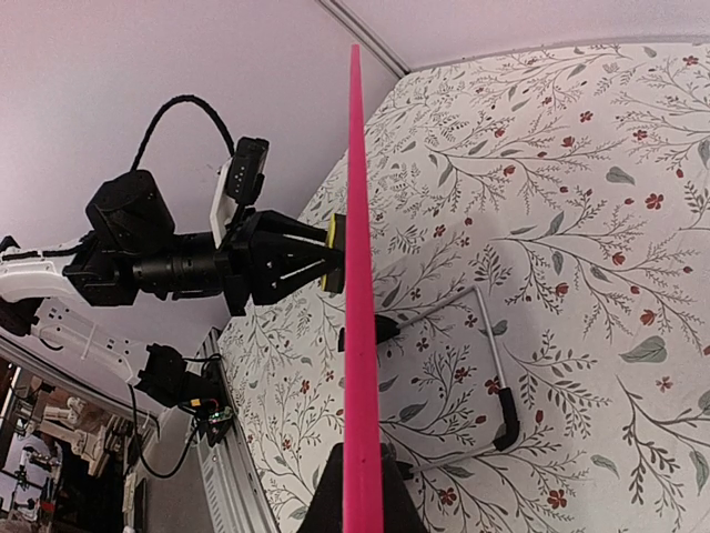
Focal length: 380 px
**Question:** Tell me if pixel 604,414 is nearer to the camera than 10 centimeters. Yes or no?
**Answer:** no

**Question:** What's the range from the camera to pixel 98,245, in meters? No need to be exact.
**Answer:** 0.32 meters

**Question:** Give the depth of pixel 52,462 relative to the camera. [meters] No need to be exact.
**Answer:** 2.32 meters

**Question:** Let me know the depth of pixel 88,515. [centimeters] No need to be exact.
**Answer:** 249 centimeters

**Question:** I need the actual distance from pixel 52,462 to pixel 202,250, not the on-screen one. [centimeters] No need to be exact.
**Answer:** 376 centimeters

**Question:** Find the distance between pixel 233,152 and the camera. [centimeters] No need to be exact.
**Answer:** 32 centimeters

